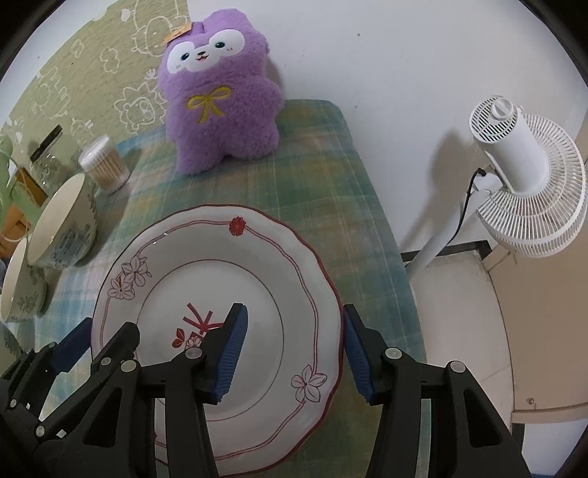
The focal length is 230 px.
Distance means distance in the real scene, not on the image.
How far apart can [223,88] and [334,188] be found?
14.7 centimetres

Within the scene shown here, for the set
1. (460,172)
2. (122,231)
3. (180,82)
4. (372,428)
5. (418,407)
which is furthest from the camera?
(460,172)

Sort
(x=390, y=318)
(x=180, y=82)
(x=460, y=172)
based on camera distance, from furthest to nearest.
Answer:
(x=460, y=172), (x=180, y=82), (x=390, y=318)

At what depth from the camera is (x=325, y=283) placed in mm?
120

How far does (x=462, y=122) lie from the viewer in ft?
1.036

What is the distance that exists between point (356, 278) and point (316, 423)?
9.8 cm

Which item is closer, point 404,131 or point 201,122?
point 201,122

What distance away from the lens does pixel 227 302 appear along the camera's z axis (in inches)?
5.64

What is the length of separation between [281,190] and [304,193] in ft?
0.071

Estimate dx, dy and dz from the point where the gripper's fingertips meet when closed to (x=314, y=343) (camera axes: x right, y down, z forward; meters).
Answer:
(0.010, 0.009, -0.023)

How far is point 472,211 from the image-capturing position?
32.1cm

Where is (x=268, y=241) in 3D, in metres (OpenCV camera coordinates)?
(-0.015, -0.006, 0.138)

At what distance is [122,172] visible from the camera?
23.8cm

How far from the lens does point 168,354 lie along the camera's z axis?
4.96 inches

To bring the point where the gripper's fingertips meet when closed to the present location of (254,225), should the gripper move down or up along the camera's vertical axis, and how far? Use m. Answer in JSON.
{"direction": "up", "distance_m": 0.053}

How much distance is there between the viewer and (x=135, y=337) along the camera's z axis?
0.116 m

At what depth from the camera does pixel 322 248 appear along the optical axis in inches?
6.53

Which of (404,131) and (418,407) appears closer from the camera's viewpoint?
(418,407)

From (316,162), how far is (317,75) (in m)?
0.185

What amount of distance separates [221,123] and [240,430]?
241 mm

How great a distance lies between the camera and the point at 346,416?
4.28 inches

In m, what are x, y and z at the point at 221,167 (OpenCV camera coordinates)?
(-0.077, -0.091, 0.225)

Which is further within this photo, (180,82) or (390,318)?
(180,82)

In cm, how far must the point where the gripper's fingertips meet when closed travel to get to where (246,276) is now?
4.2

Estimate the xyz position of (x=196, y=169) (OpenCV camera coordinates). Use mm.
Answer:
(-103, -89, 216)

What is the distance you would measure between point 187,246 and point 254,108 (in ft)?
0.480

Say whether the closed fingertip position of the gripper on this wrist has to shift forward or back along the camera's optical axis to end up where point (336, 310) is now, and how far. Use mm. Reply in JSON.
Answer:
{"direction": "back", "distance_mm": 18}
